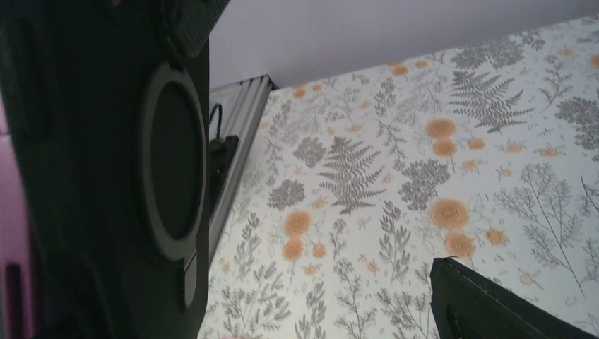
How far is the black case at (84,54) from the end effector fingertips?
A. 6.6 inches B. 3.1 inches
B
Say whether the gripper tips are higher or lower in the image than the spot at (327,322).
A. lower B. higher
B
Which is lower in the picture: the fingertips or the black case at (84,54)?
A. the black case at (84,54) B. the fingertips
B
